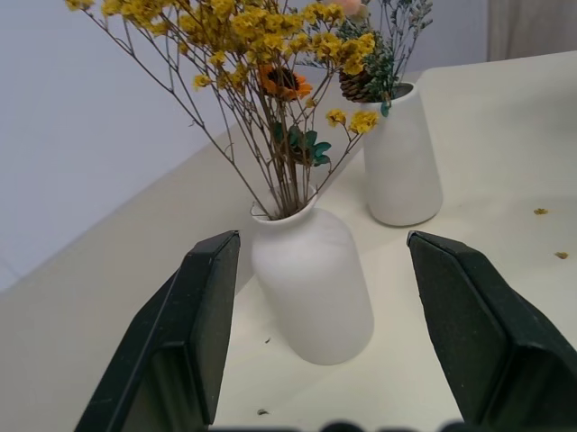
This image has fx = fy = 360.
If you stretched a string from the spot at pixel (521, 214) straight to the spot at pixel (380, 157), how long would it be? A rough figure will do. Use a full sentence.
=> As the crow flies, the spot at pixel (521, 214) to the spot at pixel (380, 157) is 15 cm.
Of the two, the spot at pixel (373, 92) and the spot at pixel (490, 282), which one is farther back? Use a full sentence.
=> Of the spot at pixel (373, 92) and the spot at pixel (490, 282), the more distant from the viewpoint is the spot at pixel (373, 92).
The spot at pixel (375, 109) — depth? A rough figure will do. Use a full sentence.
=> The range from the camera to the spot at pixel (375, 109) is 33 cm.
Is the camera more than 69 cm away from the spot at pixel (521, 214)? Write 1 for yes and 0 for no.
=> 0
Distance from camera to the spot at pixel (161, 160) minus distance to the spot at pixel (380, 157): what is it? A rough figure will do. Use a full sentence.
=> The range offset of the spot at pixel (161, 160) beyond the spot at pixel (380, 157) is 36 cm.
